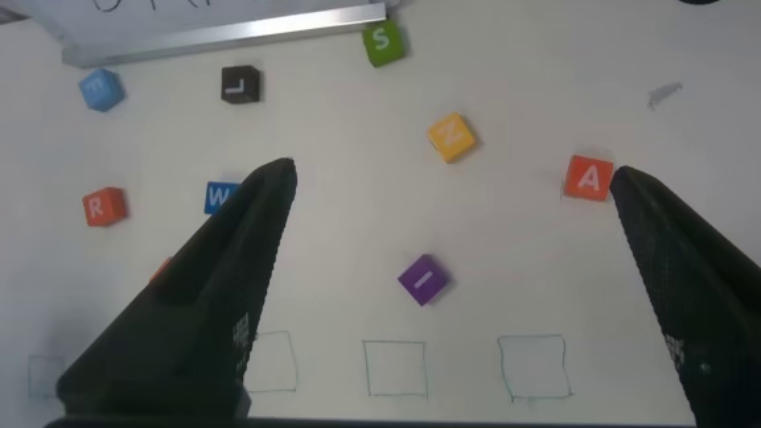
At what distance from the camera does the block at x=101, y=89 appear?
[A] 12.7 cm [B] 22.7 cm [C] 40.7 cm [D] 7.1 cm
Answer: C
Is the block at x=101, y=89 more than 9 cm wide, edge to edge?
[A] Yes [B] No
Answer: B
